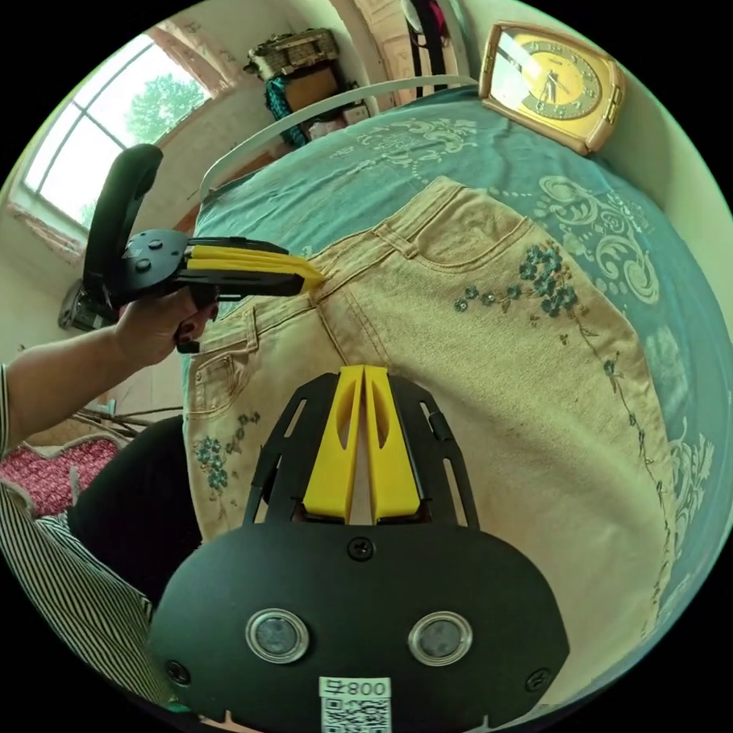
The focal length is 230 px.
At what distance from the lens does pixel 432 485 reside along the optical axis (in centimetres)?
6.4

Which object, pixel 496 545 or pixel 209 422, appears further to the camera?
pixel 209 422

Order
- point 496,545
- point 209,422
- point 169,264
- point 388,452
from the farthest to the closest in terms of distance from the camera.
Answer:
point 209,422
point 169,264
point 388,452
point 496,545

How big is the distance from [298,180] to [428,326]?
15.80 inches

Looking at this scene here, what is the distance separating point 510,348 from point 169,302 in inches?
10.99

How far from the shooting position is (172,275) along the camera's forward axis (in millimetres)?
127

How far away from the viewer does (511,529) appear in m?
0.125

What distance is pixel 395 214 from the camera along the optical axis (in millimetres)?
232

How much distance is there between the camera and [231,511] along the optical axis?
18.5 cm

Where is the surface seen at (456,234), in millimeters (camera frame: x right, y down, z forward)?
(88, -130, 192)

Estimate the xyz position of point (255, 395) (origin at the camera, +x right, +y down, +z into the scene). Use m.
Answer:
(-0.112, 0.028, 0.211)

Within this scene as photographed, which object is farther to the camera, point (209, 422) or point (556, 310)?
point (209, 422)

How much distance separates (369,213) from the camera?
0.843 ft

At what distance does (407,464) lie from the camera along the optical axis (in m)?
0.071

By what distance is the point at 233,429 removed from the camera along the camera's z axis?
0.682 ft

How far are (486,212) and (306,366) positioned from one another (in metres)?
0.231

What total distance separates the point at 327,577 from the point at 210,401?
0.259 m

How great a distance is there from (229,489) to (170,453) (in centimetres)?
13.4

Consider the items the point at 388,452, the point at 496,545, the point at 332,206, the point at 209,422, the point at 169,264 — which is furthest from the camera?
the point at 332,206

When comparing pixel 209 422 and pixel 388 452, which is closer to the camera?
pixel 388 452

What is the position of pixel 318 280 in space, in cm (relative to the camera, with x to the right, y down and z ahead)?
(-4.7, -8.6, 21.4)

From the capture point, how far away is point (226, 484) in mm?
194

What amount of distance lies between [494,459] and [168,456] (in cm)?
38.5
